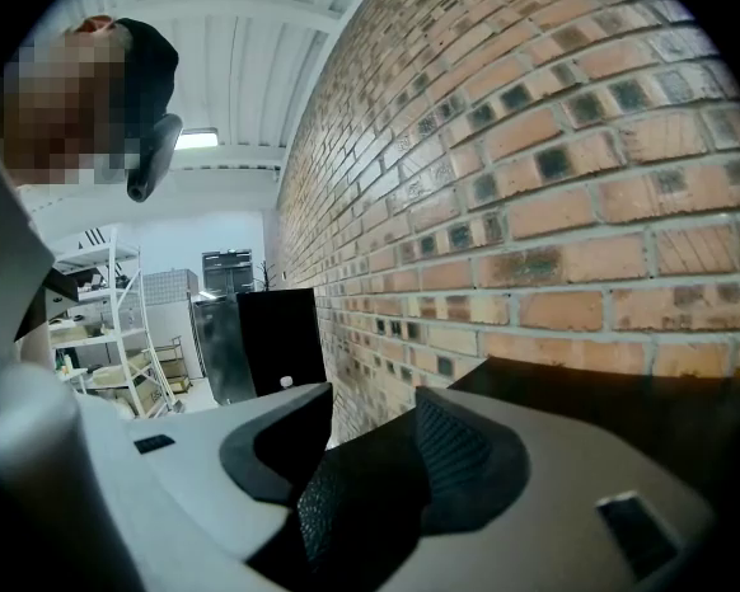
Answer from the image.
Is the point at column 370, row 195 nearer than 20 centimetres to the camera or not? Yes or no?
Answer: no
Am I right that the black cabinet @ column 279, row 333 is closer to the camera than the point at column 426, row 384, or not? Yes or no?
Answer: no
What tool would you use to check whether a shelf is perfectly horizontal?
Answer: A spirit level
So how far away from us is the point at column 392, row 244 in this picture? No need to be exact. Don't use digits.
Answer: forty-five centimetres
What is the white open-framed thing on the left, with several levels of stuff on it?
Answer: A shelving unit
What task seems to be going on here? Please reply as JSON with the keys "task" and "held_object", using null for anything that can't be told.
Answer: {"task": null, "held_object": null}
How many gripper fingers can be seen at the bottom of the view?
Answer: Two
